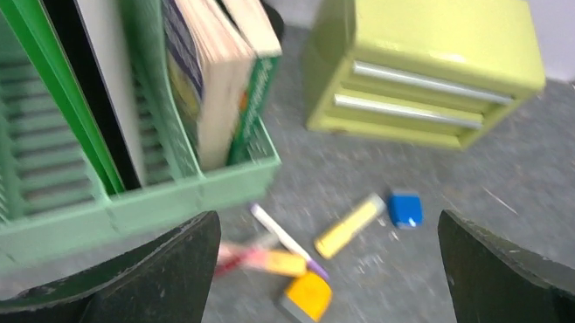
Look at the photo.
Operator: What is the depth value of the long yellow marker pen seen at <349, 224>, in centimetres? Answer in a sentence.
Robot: The distance from the camera to the long yellow marker pen seen at <349, 224> is 47.4 centimetres.
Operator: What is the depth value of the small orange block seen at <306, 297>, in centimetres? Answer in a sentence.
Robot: The distance from the camera to the small orange block seen at <306, 297> is 40.5 centimetres.
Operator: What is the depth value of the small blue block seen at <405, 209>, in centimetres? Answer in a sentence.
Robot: The distance from the camera to the small blue block seen at <405, 209> is 51.0 centimetres.
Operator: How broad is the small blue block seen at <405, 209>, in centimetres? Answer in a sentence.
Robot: The small blue block seen at <405, 209> is approximately 4.7 centimetres in width.
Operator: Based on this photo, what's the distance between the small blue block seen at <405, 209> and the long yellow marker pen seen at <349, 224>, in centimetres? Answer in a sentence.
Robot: The Euclidean distance from the small blue block seen at <405, 209> to the long yellow marker pen seen at <349, 224> measures 8.6 centimetres.
